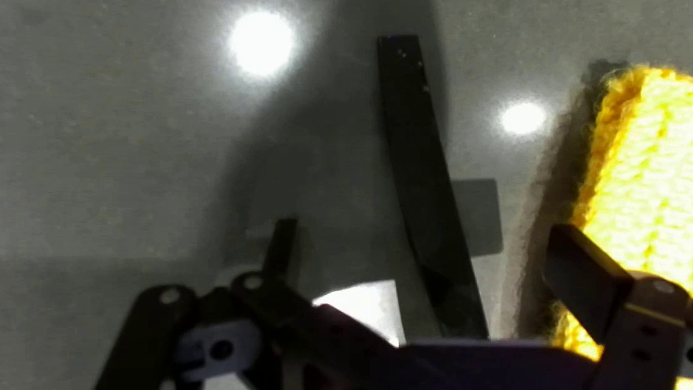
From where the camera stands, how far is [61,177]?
0.465 ft

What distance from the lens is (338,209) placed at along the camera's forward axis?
0.166 metres

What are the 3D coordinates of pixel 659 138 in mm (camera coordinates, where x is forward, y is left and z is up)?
(175, -117, 21)

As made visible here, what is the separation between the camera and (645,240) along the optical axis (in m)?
0.179

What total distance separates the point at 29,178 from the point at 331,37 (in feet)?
0.350

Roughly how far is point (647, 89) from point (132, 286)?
198mm

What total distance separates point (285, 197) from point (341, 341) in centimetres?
8.1

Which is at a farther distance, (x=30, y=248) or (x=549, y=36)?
(x=549, y=36)

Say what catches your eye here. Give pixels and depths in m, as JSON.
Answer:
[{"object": "black serving spoon", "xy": [425, 182], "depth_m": 0.167}]

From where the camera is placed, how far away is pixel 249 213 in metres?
0.158

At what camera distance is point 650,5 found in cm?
20.1

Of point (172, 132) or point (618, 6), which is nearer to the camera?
point (172, 132)

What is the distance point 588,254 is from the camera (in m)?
0.137

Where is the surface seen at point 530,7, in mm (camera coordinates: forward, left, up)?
(185, -73, 74)

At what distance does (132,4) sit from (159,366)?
115mm

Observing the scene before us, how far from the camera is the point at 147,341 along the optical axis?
9.3 centimetres

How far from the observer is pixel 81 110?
143mm
